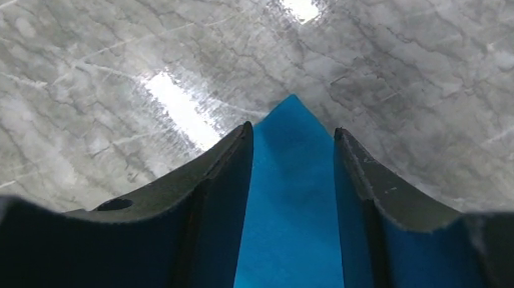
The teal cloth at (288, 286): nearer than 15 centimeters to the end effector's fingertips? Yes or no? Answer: yes
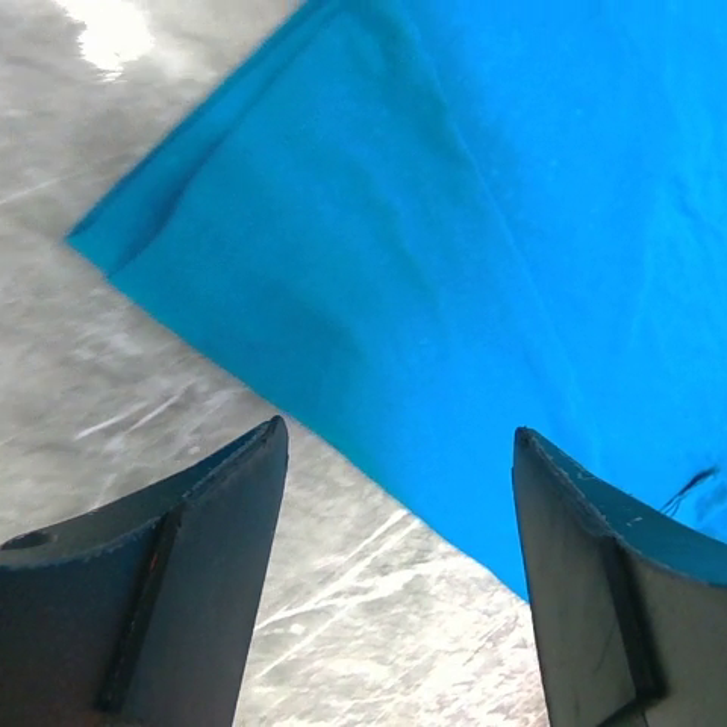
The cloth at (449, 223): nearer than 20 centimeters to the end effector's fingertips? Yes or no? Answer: yes
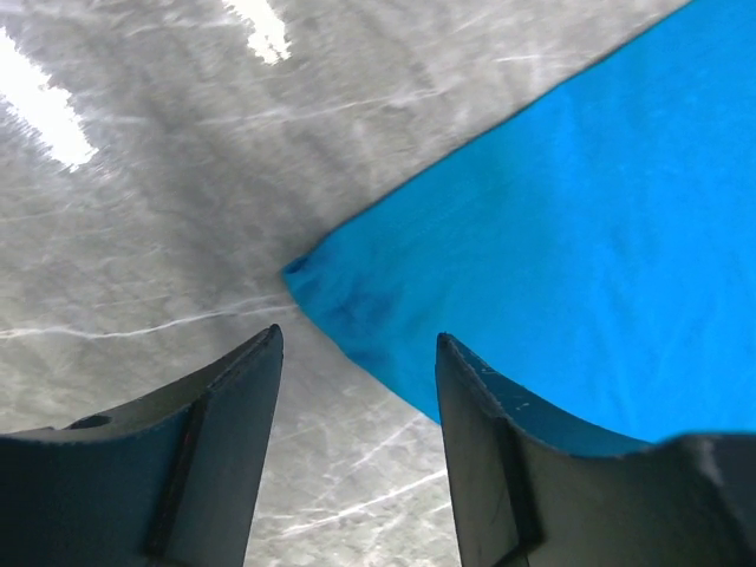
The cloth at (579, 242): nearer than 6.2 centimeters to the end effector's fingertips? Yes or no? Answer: no
